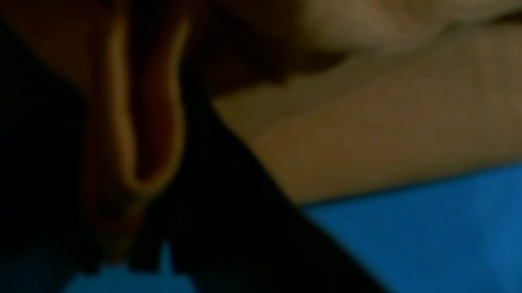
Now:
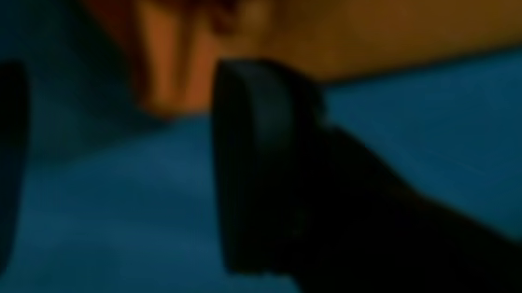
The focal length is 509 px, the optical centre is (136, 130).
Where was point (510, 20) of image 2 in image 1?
[436, 155]
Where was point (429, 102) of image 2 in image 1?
[359, 237]
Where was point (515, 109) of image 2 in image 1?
[423, 247]
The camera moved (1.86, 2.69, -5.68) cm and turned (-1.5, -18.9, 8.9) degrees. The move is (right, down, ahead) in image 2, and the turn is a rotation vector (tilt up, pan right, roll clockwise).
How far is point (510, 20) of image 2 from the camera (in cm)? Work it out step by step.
Match in image 1: (436, 155)
Lens distortion: small
Corrected for the turn = (436, 155) rotated by (1.5, 18.9, -8.9) degrees = (729, 70)
Shift in x = 729 - 510 = 219 px
Pixels from centre = 729 - 136 = 593 px
Depth = (focal length * move right - pixels from centre * move ahead) / shift = (509 * 1.86 - 593 * (-5.68)) / 219 = (946.74 - (-3368.24)) / 219 = 4314.98 / 219 = 19.7 cm
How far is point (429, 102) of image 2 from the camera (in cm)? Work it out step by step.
Match in image 1: (359, 237)
Lens distortion: small
Corrected for the turn = (359, 237) rotated by (1.5, 18.9, -8.9) degrees = (619, 188)
Shift in x = 619 - 429 = 190 px
Pixels from centre = 619 - 136 = 483 px
Depth = (focal length * move right - pixels from centre * move ahead) / shift = (509 * 1.86 - 483 * (-5.68)) / 190 = (946.74 - (-2743.44)) / 190 = 3690.18 / 190 = 19.4 cm
